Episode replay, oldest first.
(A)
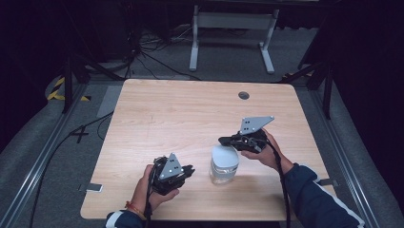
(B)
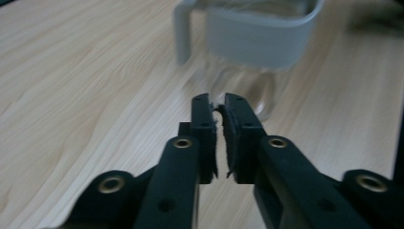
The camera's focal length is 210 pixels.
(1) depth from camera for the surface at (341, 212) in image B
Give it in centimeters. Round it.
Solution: 5
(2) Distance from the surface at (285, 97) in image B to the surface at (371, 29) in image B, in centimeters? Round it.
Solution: 19
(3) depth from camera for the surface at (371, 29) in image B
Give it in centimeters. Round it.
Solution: 28
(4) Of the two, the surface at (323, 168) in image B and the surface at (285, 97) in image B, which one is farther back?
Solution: surface at (285, 97) in image B
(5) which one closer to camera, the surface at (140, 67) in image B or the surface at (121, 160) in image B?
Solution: surface at (121, 160) in image B
